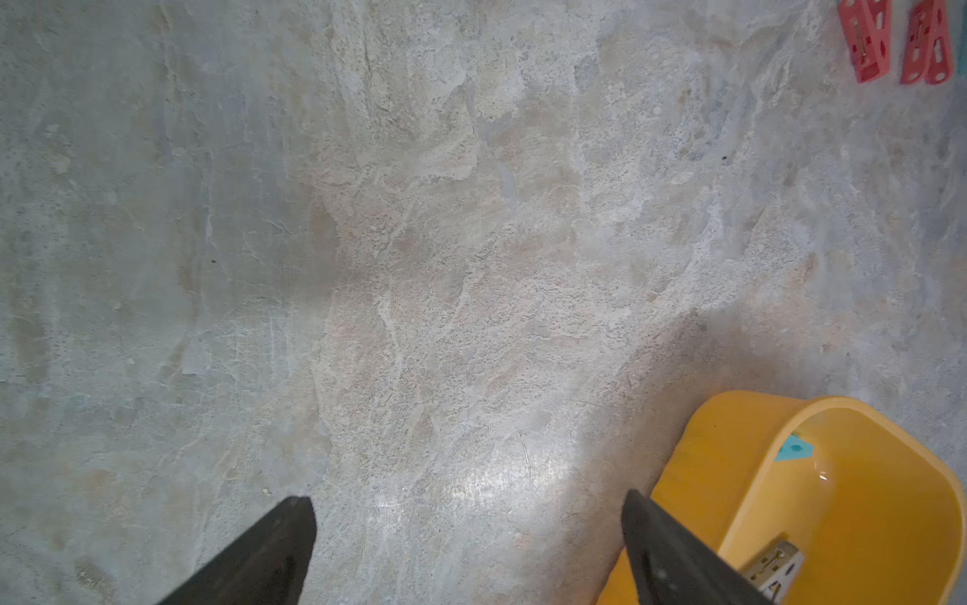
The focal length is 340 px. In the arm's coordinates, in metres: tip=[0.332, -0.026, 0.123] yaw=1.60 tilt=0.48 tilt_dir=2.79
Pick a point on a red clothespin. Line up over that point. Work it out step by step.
Red clothespin: at (874, 21)
Spot straight below the gripper: (438, 396)
Gap right in the image ≈ 0.300 m
Gap up in the image ≈ 0.231 m
Image right, in the arm's axes = (cos(yaw), sin(yaw)) = (cos(1.60), sin(1.60)) = (-0.029, 1.000)
Image up, in the arm's axes = (-sin(yaw), cos(yaw)) = (-1.000, -0.029)
Move = gap right · image right + gap up · image up = 0.300 · (-0.029, 1.000) + 0.231 · (-1.000, -0.029) = (-0.240, 0.293) m
Target = tip + move = (0.332, -0.026) + (-0.240, 0.293) = (0.092, 0.267) m
Distance to move = √((-0.240)² + 0.293²) = 0.379 m
Lined up to begin with (within 0.02 m)? 0.379 ≥ 0.02, so no
